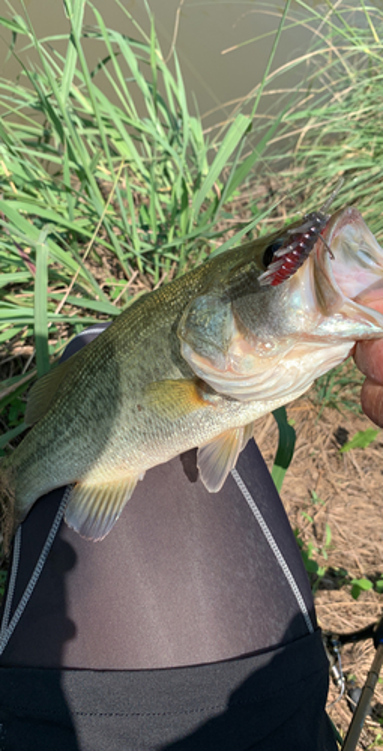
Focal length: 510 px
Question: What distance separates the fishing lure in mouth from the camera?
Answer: Around 0.227 metres.

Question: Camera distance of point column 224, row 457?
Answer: Around 0.313 metres.

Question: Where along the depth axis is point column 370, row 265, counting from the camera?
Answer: Around 0.240 metres.

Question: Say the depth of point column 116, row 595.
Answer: Around 0.327 metres.

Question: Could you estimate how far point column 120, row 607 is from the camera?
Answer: Around 0.323 metres.

